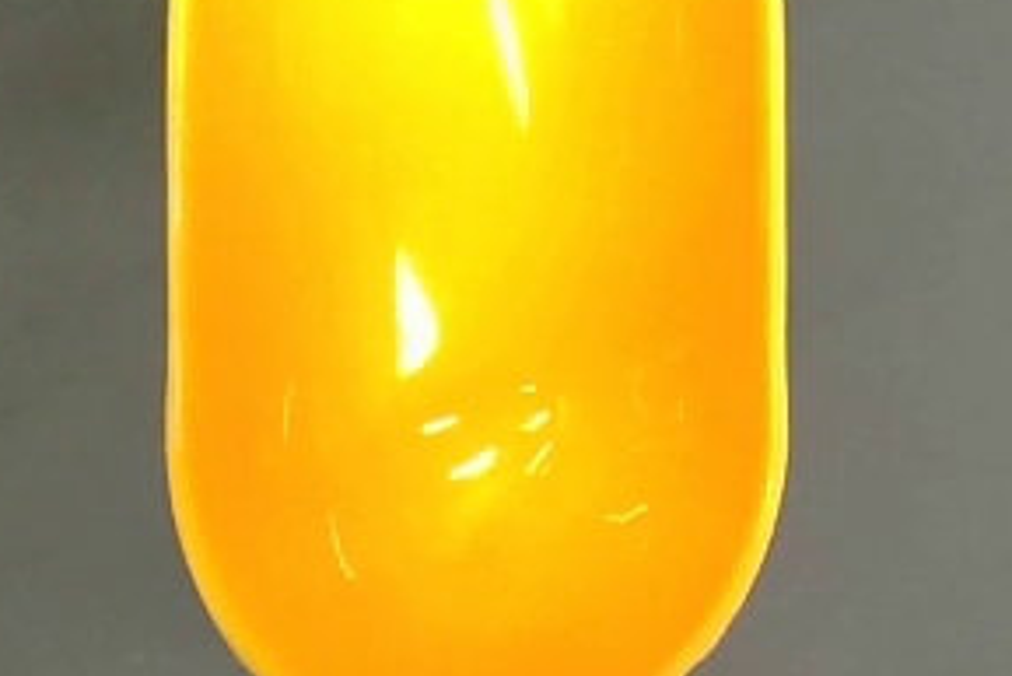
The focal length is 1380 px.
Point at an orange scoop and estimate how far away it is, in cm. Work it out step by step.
Location: (474, 222)
Opposite edges: (180, 535), (772, 535)
Size in pixels = 772 - 180 = 592 px
Real size ≈ 5.4 cm
Distance = focal length · real size / size in pixels = 1380 · 5.4 / 592 = 12.6 cm
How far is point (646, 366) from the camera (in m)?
0.129
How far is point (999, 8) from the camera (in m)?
0.443
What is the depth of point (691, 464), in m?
0.127
